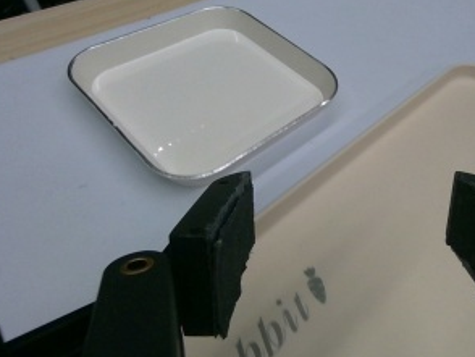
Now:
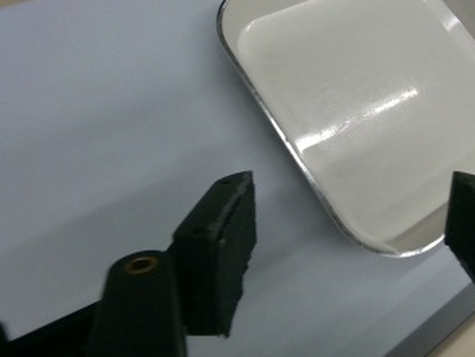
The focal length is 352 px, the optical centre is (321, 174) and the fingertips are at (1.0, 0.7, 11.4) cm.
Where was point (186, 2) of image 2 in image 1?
[51, 68]
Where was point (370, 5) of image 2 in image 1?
[195, 50]
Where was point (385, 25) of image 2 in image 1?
[206, 59]
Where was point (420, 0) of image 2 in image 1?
[233, 42]
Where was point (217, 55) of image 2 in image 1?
[74, 94]
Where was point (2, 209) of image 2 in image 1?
out of view
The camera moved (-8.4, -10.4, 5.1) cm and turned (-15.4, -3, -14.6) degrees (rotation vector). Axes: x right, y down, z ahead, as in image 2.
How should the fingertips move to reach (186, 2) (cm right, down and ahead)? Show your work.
Match in image 1: (51, 68)
Lens distortion: small
Corrected for the turn = (51, 68) rotated by (15.4, 3, 14.6) degrees = (92, -114)
Parallax in y = -114 - 2 = -116 px
Pixels from centre = -114 - 174 = -288 px
Depth = (focal length * move down - pixels from centre * move ahead) / parallax = (352 * (-10.4) - (-288) * 5.1) / (-116) = (-3660.8 - (-1468.8)) / (-116) = -2192 / (-116) = 18.9 cm
Right of the camera ~ -7.3 cm
Down from the camera ~ -9.4 cm
From the fingertips = (right, down, depth) - fingertips = (-7.3, -9.4, 18.9) - (1.0, 0.7, 11.4) = (-8.3, -10.1, 7.5) cm
Would closing now pinch that exact spot? no
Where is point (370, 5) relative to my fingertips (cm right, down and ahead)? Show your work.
Match in image 1: (195, 50)
Lens distortion: small
Corrected for the turn = (195, 50) rotated by (15.4, 3, 14.6) degrees = (250, -98)
Parallax in x = 250 - 370 = -120 px
Pixels from centre = 250 - 321 = -71 px
Depth = (focal length * move right - pixels from centre * move ahead) / parallax = (352 * (-8.4) - (-71) * 5.1) / (-120) = (-2956.8 - (-362.1)) / (-120) = -2594.7 / (-120) = 21.6 cm
Right of the camera = (x - centre x) * depth / focal length = (370 - 321) * 21.6 / 352 = 3.0 cm
Down from the camera = (y - centre y) * depth / focal length = (5 - 174) * 21.6 / 352 = -10.4 cm
From the fingertips = (right, down, depth) - fingertips = (3.0, -10.4, 21.6) - (1.0, 0.7, 11.4) = (2.0, -11.1, 10.2) cm
Would closing now pinch that exact spot? no
